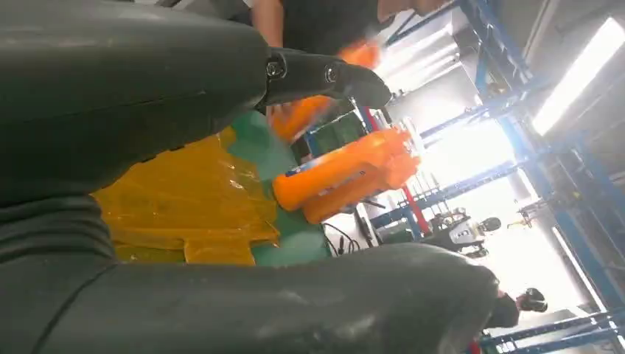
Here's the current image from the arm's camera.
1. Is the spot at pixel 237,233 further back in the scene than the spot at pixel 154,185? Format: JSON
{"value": true}
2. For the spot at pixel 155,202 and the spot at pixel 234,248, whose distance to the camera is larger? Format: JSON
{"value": "spot at pixel 234,248"}
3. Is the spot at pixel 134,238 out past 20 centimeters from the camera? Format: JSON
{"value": true}
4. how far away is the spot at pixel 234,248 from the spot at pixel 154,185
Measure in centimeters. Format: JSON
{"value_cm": 13.0}
